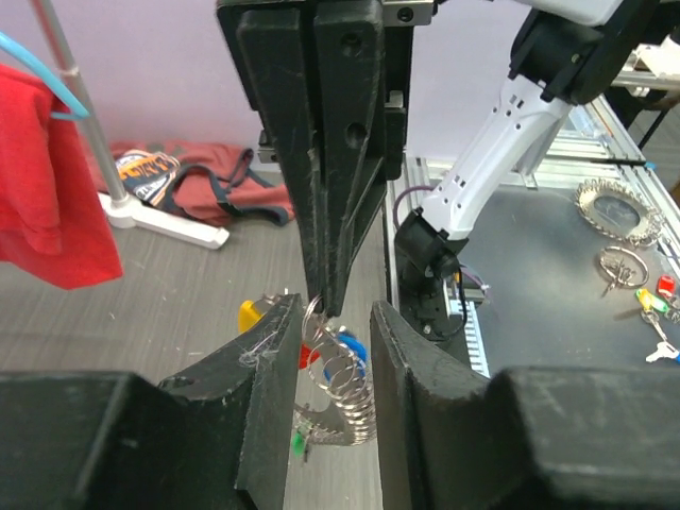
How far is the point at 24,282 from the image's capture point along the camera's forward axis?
60.2cm

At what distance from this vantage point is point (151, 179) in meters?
0.696

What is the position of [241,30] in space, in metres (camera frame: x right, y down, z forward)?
(-0.033, -0.077, 0.140)

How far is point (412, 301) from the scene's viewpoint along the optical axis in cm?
62.3

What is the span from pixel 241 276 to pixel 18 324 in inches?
11.99

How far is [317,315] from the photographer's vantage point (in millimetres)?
181

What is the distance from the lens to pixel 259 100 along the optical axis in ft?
0.512

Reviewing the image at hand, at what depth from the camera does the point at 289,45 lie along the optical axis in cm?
14.1

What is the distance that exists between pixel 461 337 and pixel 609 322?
0.243 metres

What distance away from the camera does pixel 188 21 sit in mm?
645

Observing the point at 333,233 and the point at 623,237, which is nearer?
the point at 333,233

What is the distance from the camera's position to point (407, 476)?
2.72 inches

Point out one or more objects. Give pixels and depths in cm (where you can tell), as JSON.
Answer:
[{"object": "keyring", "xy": [345, 389]}, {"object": "bag", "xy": [149, 170], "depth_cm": 70.5}]

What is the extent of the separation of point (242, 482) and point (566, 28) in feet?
1.519

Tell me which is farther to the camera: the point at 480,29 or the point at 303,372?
the point at 480,29

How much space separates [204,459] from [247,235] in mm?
655

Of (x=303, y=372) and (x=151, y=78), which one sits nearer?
(x=303, y=372)

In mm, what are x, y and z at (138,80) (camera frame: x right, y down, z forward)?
(-353, -309, 722)
